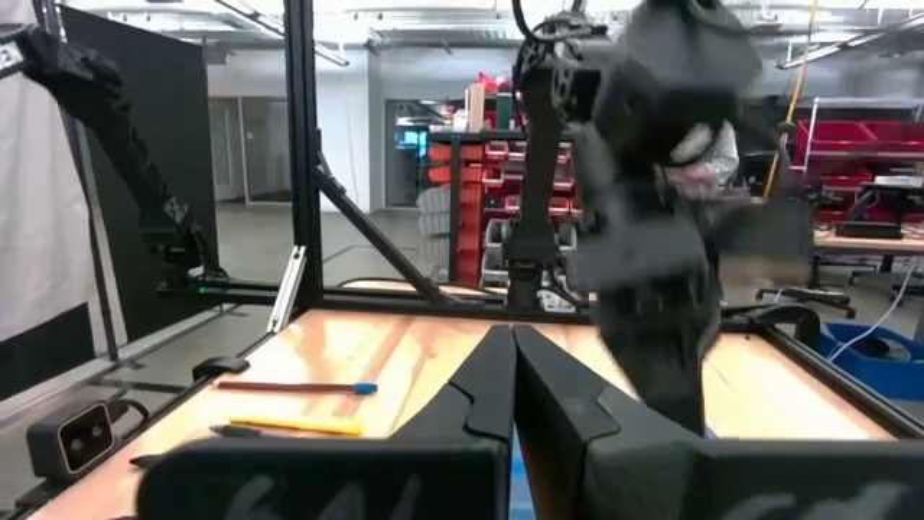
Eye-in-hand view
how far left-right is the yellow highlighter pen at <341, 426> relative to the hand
left 131 millimetres
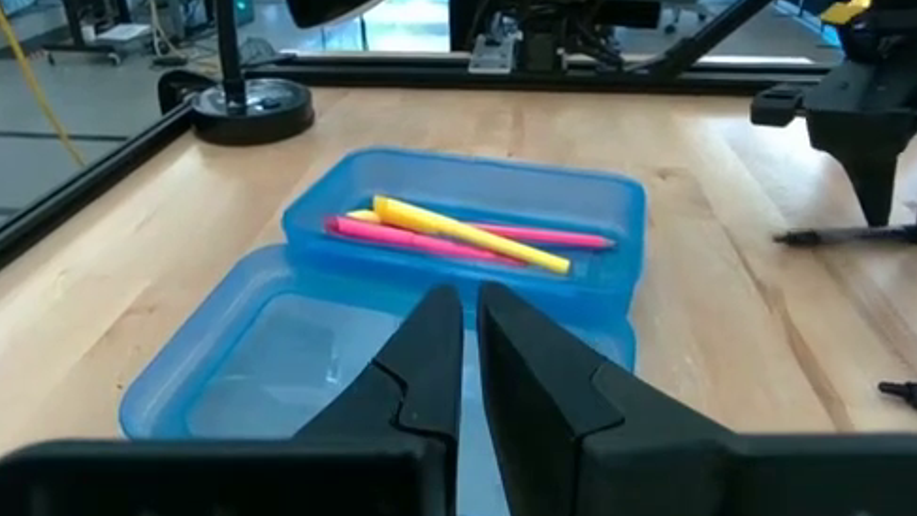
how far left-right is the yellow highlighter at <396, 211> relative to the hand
left 17 millimetres
